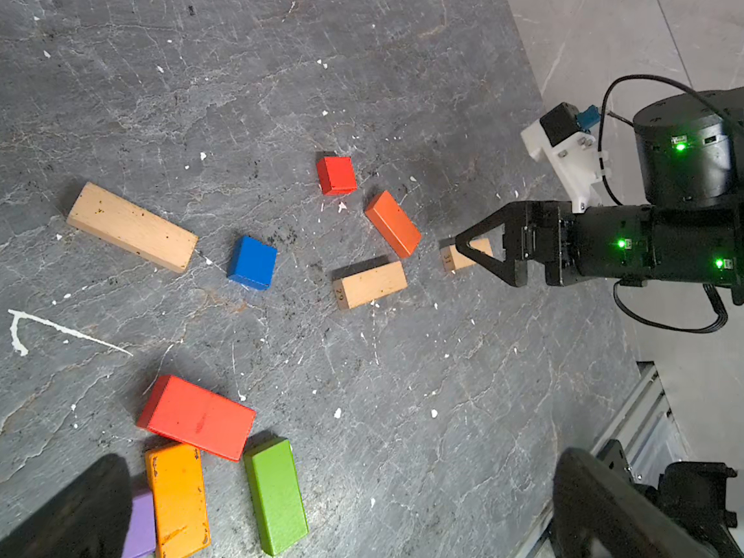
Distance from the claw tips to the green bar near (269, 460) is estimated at 228 mm.
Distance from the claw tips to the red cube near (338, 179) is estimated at 314 mm.
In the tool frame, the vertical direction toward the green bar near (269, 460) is down.
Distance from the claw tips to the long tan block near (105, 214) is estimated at 241 mm.
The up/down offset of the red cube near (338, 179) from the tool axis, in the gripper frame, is 50 mm down.
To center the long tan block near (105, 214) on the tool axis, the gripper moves 147 mm left and 26 mm down.
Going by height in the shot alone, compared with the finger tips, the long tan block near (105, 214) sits higher.
